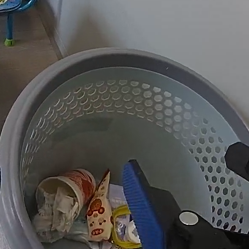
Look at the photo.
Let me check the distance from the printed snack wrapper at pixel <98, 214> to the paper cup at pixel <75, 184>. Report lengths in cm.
6.4cm
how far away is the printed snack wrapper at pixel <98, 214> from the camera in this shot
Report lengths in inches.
14.5in
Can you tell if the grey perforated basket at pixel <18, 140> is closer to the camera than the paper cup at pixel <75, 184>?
yes
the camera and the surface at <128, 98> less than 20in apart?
yes
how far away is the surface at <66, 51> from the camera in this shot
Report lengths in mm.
845mm
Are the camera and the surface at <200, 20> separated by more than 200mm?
yes
